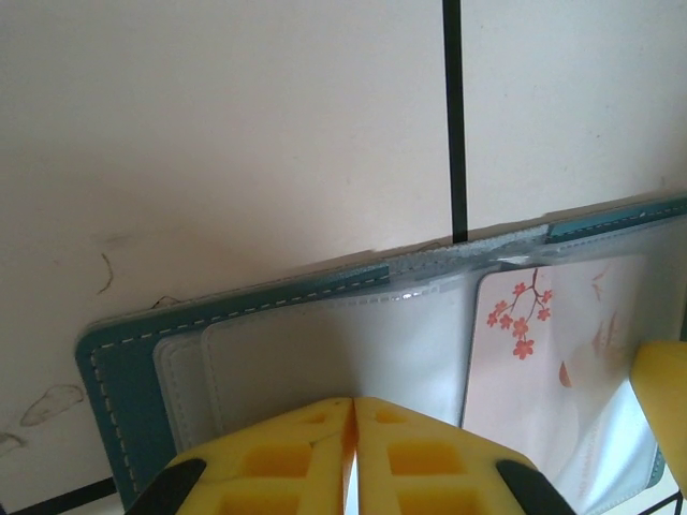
The vertical component of the blossom-printed card's offset from the gripper axis, in the wrist image, is 4 mm up.
The z-distance from the camera to the blossom-printed card is 111 mm.
The left-right offset of the blossom-printed card with respect to the end effector is 54 mm right.
